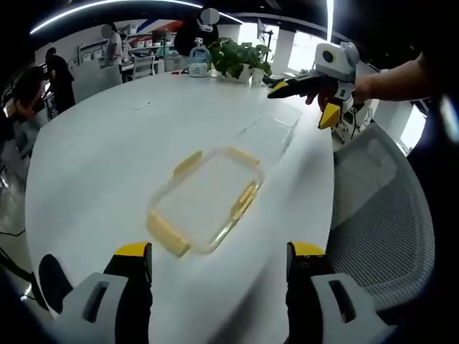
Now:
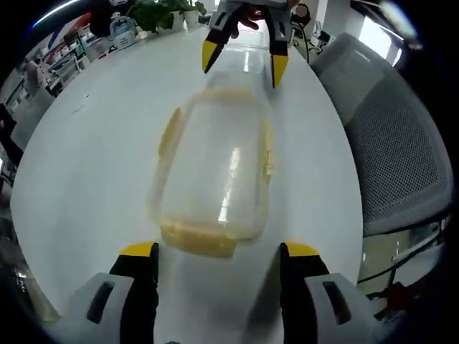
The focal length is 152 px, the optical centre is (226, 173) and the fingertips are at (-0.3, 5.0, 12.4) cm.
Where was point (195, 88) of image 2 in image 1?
[224, 141]
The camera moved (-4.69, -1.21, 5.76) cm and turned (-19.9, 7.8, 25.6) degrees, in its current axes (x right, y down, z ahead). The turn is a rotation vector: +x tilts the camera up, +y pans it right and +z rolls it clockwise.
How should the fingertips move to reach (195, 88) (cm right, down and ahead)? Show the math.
Match in image 1: (224, 141)
Lens distortion: too large to triangulate
Depth ≈ 21.5 cm
Right of the camera ≈ -5.0 cm
Down from the camera ≈ -13.7 cm
From the fingertips = (right, down, depth) - fingertips = (-5.0, -13.7, 21.5) - (-0.3, 5.0, 12.4) = (-4.7, -18.7, 9.1) cm
Between the fingers? no
